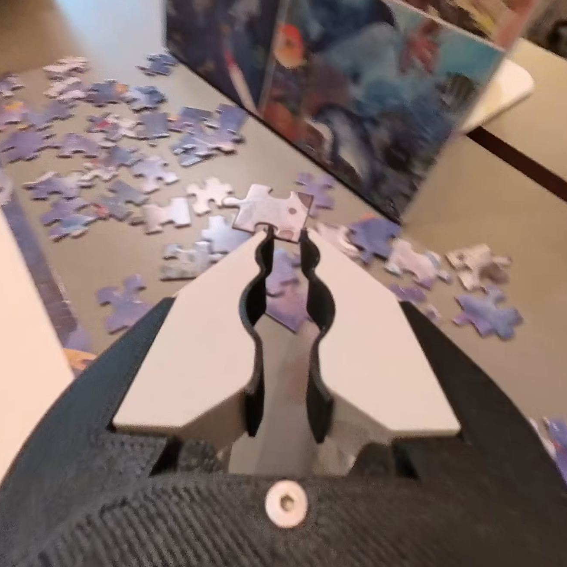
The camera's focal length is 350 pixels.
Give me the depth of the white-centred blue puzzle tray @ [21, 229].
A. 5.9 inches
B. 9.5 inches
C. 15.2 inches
B. 9.5 inches
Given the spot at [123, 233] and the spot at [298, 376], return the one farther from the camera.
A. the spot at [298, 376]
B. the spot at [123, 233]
B. the spot at [123, 233]
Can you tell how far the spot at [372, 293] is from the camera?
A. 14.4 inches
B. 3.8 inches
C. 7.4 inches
B. 3.8 inches
